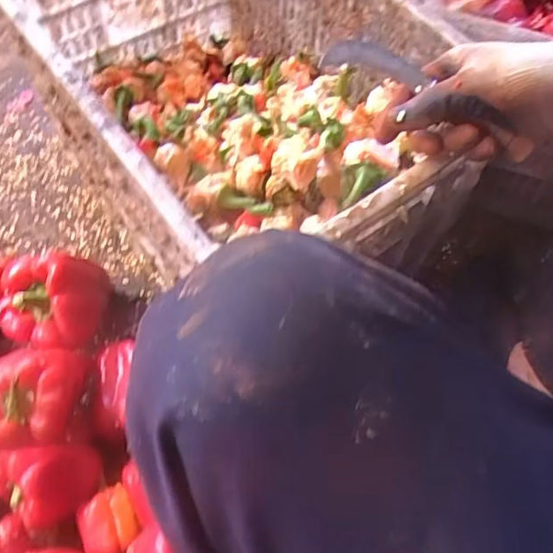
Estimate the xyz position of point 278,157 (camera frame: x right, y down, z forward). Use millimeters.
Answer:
(2, -115, 544)

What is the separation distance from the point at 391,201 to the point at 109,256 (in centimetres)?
37.2

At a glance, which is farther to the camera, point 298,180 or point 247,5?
point 247,5

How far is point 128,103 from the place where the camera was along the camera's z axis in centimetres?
71.5

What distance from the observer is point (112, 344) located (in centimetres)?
62.5

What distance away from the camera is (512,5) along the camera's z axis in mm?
592

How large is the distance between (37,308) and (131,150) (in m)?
0.225

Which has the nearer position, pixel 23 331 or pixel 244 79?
pixel 23 331

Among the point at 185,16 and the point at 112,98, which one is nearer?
the point at 112,98

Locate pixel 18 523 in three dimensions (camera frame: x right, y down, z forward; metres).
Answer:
(-0.261, 0.249, 0.586)

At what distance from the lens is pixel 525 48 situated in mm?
640

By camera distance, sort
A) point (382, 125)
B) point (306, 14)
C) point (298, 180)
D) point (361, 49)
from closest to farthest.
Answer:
point (361, 49)
point (298, 180)
point (382, 125)
point (306, 14)

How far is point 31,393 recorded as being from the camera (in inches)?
21.13

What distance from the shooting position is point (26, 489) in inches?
21.76

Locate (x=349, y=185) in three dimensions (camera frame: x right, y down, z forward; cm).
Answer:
(7.7, -9.7, 59.3)

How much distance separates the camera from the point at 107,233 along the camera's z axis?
0.757 meters

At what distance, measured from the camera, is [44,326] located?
0.595 m

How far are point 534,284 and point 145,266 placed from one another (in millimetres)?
467

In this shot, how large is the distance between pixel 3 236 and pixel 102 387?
0.275 metres

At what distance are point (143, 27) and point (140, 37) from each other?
20 mm

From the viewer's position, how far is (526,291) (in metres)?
0.636

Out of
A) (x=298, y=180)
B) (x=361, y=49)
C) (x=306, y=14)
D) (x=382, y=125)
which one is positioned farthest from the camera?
(x=306, y=14)

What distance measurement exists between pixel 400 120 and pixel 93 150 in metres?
0.332
